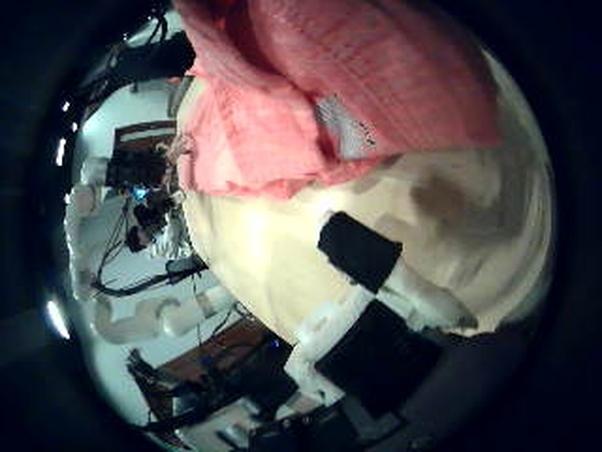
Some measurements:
The range from the camera to the spot at (217, 338) is 116.8 centimetres.
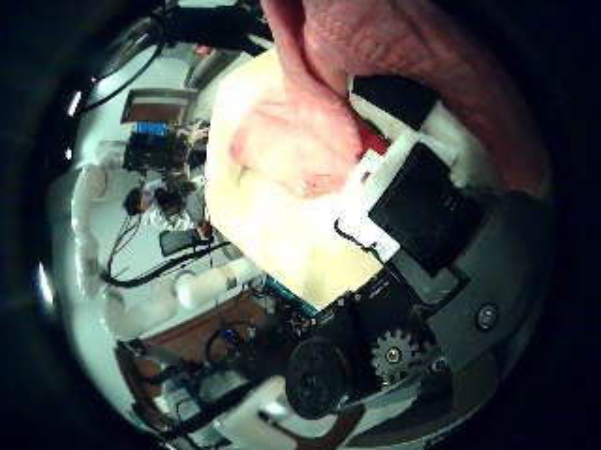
The range from the camera to the spot at (213, 119) is 54.2 centimetres.
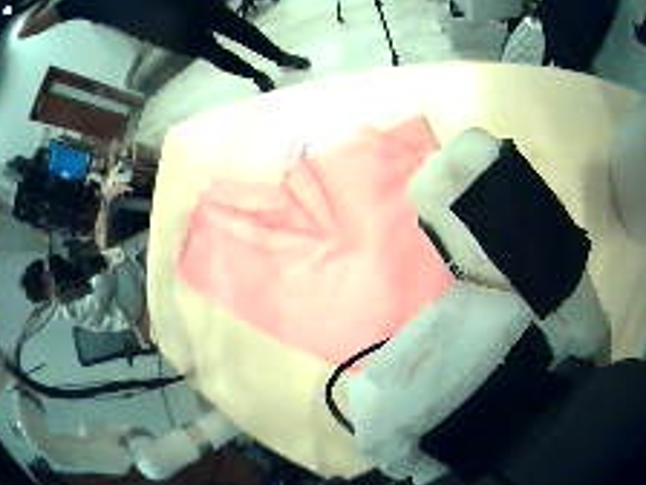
The range from the camera to the spot at (160, 246) is 56.8 centimetres.
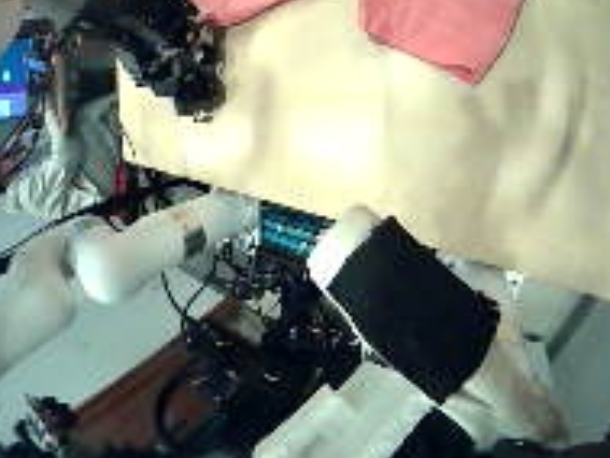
The range from the camera to the spot at (133, 330) is 134.9 centimetres.
